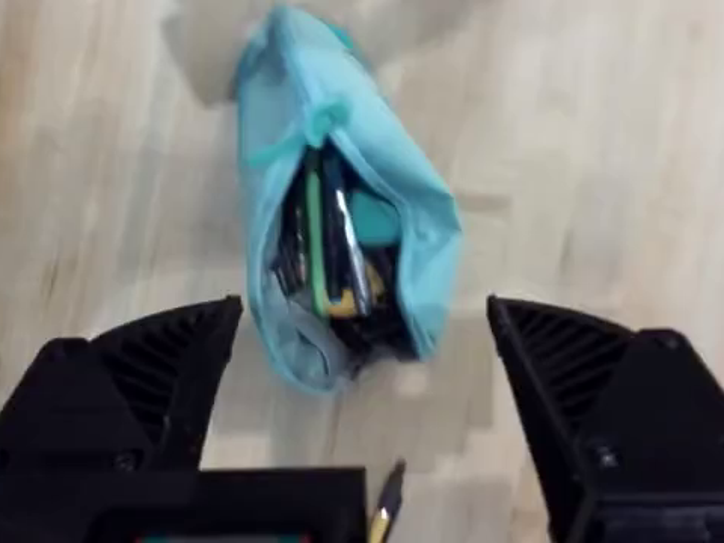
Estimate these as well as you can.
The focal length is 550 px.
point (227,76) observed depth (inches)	14.5
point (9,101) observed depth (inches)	14.3
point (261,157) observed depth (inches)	11.5
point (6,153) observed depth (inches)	14.3
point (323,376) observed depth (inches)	12.5
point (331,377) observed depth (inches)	12.6
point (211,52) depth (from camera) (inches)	14.5
